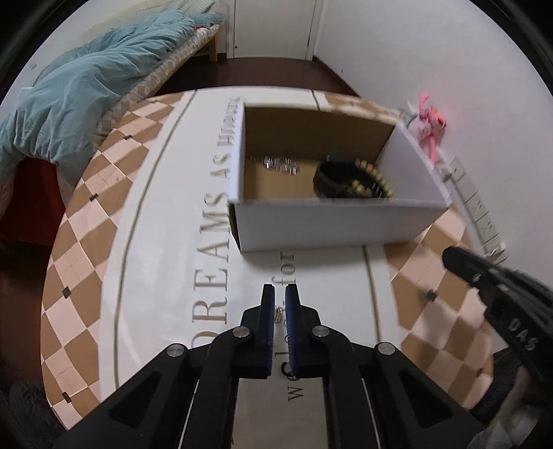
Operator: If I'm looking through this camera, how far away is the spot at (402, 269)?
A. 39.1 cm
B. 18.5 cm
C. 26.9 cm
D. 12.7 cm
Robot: B
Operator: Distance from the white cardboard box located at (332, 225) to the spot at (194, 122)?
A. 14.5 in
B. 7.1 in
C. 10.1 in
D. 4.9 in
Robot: C
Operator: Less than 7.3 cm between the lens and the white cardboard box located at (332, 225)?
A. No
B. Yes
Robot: A
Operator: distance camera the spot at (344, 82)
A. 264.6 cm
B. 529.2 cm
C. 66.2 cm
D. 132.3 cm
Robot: D
